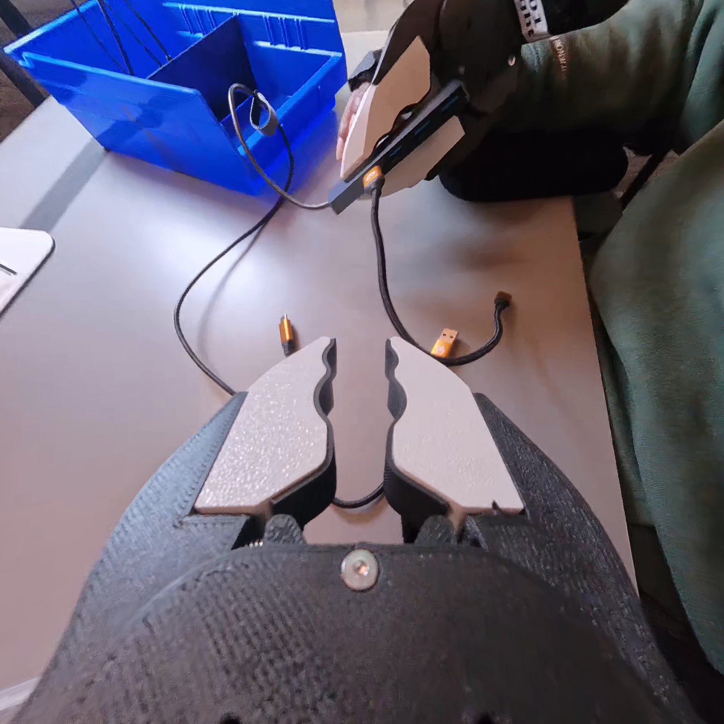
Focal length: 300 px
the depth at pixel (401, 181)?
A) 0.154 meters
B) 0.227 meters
B) 0.227 meters
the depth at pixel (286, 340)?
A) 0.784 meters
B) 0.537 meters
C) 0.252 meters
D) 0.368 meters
C) 0.252 meters
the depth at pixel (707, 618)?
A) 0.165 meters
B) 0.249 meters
A) 0.165 meters
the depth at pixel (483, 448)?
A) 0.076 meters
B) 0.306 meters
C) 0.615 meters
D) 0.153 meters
A) 0.076 meters
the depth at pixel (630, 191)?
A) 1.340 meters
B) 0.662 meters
B) 0.662 meters
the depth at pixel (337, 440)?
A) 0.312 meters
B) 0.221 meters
B) 0.221 meters
